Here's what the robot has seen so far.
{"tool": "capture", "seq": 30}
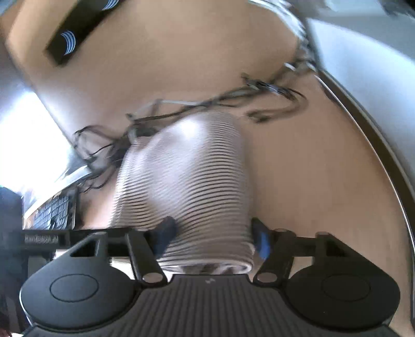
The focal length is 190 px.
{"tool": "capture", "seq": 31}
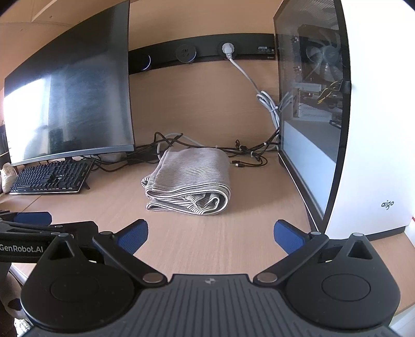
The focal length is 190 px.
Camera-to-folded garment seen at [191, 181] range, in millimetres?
343 mm.

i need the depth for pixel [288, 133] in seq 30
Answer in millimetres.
236 mm.

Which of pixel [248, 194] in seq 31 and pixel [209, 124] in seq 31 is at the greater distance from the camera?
Pixel [209, 124] in seq 31.

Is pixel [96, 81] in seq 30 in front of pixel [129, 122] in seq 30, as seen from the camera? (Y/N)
Y.

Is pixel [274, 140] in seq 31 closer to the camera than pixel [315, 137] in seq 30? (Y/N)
N.

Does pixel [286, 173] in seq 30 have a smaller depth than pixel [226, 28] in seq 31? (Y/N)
Y.

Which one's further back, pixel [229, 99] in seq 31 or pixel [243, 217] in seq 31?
Pixel [229, 99] in seq 31.

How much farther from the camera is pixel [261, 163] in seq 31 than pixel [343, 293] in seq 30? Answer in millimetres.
473 mm.

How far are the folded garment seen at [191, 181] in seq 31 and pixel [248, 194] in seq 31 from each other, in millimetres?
123 mm.

